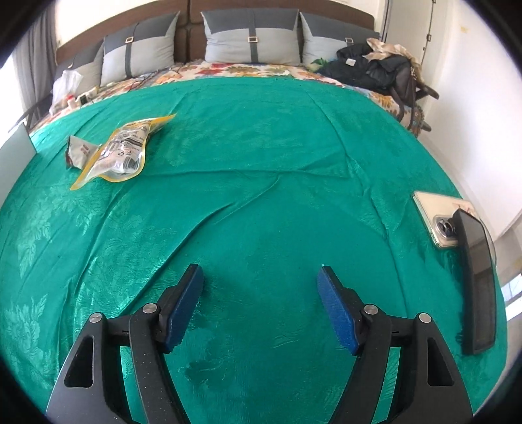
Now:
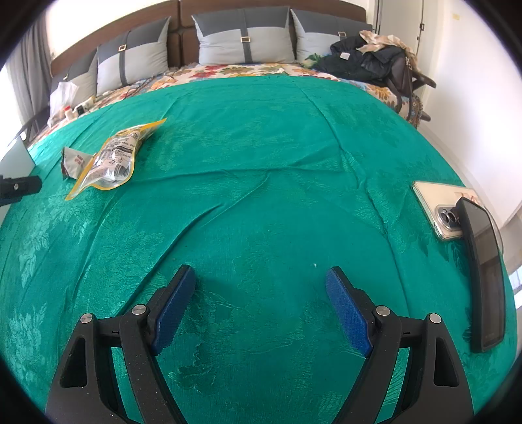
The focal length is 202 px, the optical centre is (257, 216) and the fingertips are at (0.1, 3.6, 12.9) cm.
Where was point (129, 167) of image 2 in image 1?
[139, 160]
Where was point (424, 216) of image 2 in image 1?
[423, 225]
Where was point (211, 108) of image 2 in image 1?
[220, 106]
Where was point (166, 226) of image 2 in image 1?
[177, 221]
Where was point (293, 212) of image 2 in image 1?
[302, 215]
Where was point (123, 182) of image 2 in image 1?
[133, 175]
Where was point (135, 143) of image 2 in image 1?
[145, 137]
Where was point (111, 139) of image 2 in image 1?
[119, 131]
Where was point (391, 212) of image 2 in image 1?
[393, 219]
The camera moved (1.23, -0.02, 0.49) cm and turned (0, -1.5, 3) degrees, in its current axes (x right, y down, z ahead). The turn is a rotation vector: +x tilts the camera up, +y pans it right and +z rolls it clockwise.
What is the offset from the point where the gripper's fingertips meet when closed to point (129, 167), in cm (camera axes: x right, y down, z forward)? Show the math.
Match in image 1: (139, 160)
Lens distortion: too large to triangulate
Depth: about 16.8 cm
Right of the camera: about -12.9 cm
Down from the camera: about -5.0 cm
Offset = (right, down, depth) - fingertips = (-12.9, -5.0, 16.8) - (0.1, 3.6, 12.9) = (-13.0, -8.6, 3.9) cm
Is that point where the fingertips would close? no
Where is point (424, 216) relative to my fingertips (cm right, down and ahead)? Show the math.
Match in image 1: (423, 225)
Lens distortion: too large to triangulate
Depth: about 14.5 cm
Right of the camera: about 16.2 cm
Down from the camera: about -0.1 cm
Offset = (right, down, depth) - fingertips = (16.2, -0.1, 14.5) - (0.1, 3.6, 12.9) = (16.1, -3.7, 1.6) cm
Is that point where the fingertips would close? no
